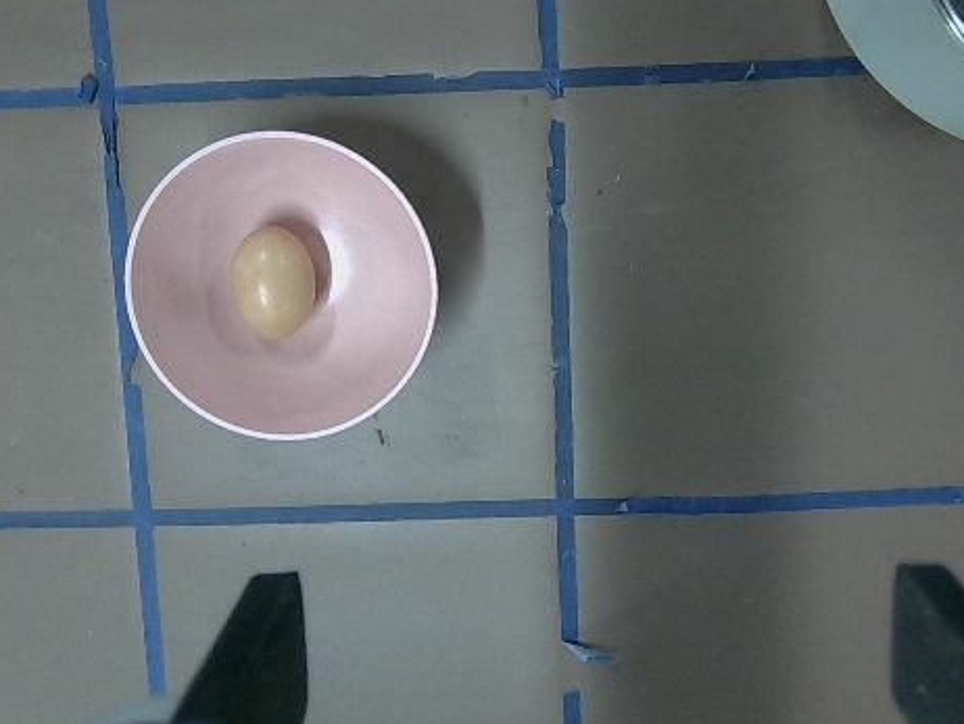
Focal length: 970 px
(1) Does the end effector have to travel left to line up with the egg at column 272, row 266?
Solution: yes
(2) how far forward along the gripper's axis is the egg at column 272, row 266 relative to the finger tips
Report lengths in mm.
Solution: 329mm
